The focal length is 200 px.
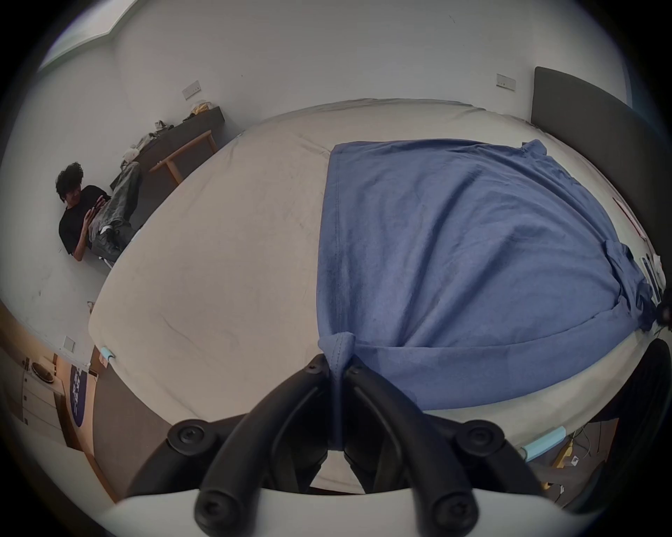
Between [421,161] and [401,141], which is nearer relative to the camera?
[421,161]

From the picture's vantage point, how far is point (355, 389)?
0.246 ft

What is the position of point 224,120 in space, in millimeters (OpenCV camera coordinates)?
(-833, -1110, 1045)

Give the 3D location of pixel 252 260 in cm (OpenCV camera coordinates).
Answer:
(-10.2, -1.0, 22.9)

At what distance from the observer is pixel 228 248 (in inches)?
9.93

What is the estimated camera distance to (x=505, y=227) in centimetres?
17.7

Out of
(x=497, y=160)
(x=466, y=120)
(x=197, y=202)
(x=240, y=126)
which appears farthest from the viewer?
(x=240, y=126)

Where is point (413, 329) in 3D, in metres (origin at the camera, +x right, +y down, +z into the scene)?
(0.060, 0.046, 0.141)

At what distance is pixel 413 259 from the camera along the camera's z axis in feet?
0.583

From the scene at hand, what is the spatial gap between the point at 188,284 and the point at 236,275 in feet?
0.293

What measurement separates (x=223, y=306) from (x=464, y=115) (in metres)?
1.076

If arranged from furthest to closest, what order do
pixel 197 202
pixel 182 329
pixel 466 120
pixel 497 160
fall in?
pixel 466 120
pixel 197 202
pixel 497 160
pixel 182 329

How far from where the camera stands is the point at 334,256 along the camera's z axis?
0.204 meters

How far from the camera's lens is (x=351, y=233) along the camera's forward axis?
0.721 feet

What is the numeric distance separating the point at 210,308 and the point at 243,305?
0.048 m

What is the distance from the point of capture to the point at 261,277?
0.210 meters

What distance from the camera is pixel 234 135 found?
116.4 cm

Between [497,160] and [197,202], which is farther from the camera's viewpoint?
[197,202]

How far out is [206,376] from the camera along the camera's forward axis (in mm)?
150

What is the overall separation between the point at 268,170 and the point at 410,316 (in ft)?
1.347

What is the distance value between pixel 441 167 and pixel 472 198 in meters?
0.099

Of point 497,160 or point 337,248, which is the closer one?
point 337,248

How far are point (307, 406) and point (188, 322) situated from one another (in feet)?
0.680
